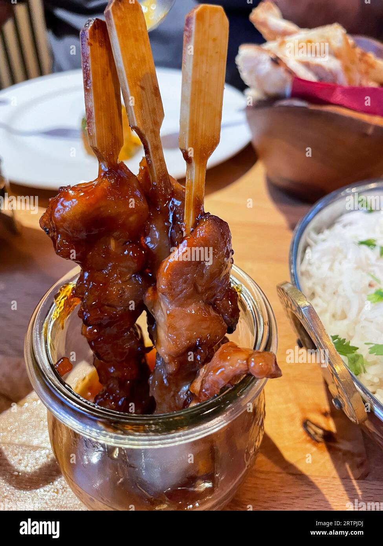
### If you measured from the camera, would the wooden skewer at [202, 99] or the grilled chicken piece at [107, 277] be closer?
the wooden skewer

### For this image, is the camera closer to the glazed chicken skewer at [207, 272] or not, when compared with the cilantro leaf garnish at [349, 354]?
yes

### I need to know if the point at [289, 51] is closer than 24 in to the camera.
yes

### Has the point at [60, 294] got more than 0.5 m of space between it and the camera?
no

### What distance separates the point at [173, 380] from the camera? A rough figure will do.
approximately 21 cm

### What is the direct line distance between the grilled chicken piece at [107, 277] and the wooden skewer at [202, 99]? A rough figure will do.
approximately 6 cm

